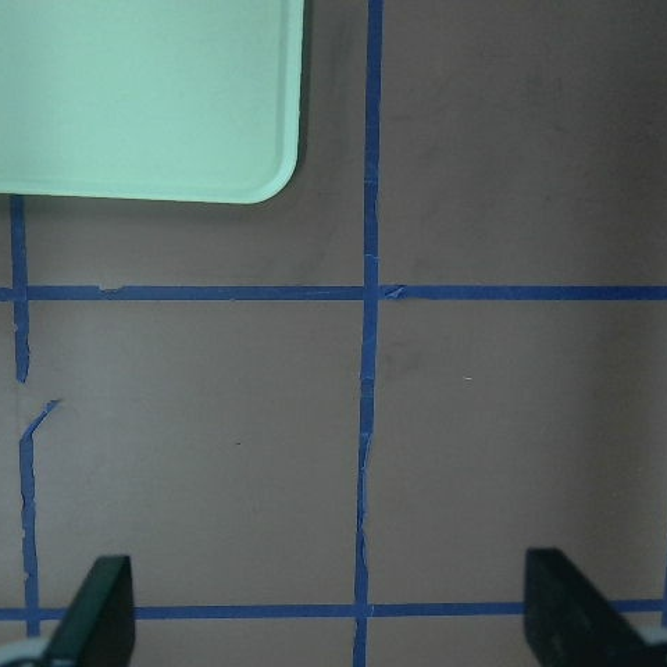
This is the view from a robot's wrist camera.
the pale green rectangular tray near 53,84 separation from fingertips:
384 mm.
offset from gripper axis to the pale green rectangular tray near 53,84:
Left: 163 mm, then up: 196 mm.
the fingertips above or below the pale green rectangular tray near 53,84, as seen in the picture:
Below.
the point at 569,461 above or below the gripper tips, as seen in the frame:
Above.
